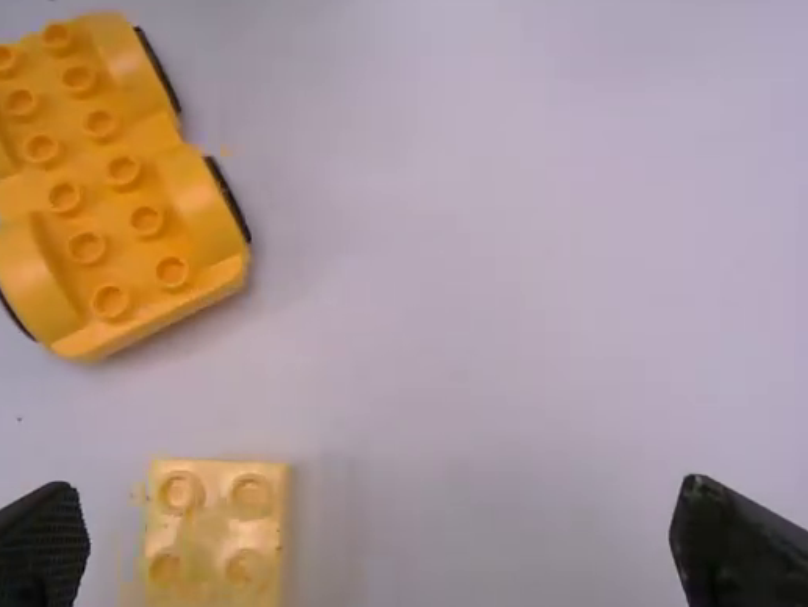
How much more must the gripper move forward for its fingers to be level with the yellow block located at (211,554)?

About 2.4 cm.

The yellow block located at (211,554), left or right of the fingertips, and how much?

Left 3.6 cm.

